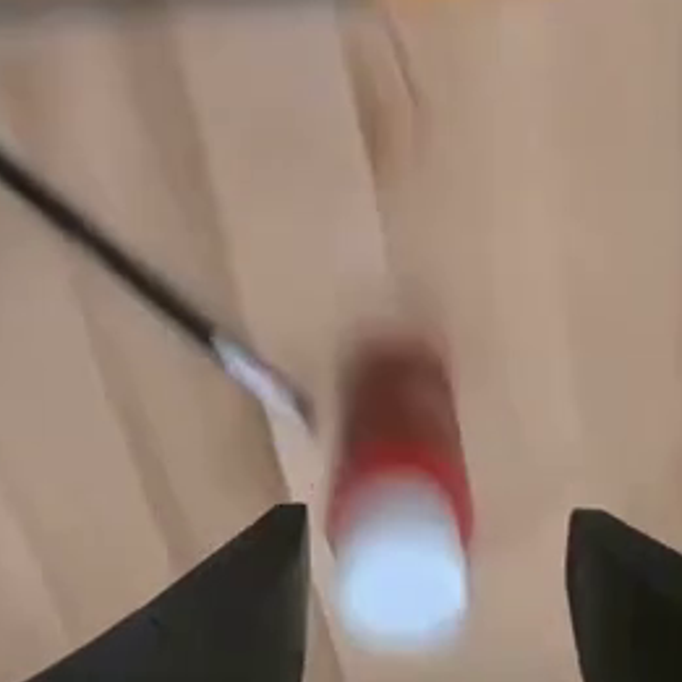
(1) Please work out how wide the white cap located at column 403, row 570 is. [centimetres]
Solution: About 2.5 centimetres
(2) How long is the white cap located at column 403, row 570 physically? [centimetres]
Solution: About 3.6 centimetres
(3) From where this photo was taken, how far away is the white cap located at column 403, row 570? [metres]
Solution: About 0.168 metres
